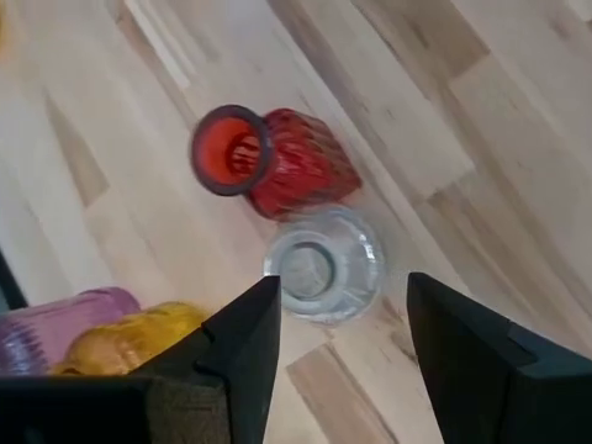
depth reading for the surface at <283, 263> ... 17.3 cm
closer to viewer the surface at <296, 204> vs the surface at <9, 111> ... the surface at <296, 204>
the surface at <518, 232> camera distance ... 22.5 cm
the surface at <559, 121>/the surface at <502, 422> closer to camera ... the surface at <502, 422>
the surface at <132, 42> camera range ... 31.3 cm
